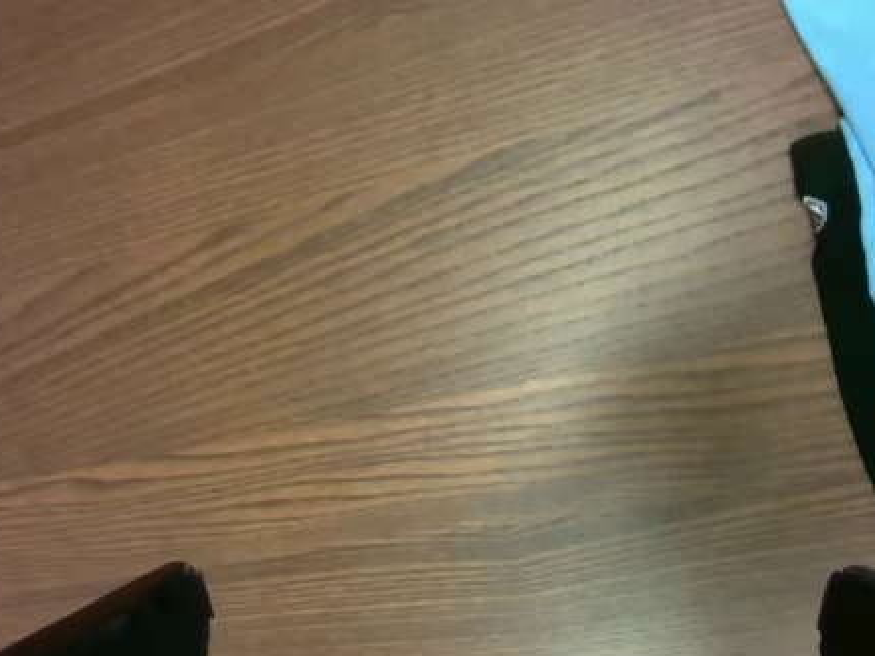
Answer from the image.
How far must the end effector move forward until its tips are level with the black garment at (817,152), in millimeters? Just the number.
232
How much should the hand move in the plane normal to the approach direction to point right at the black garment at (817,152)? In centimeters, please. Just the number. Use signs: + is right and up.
13, 4
